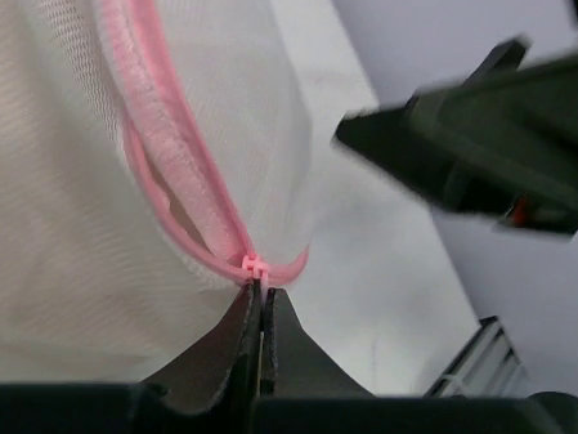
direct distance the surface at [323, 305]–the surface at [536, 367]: 39.1 cm.
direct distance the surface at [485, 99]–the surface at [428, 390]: 37.8 cm.
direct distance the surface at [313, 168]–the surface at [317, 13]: 24.0 cm.
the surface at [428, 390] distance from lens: 48.2 cm.
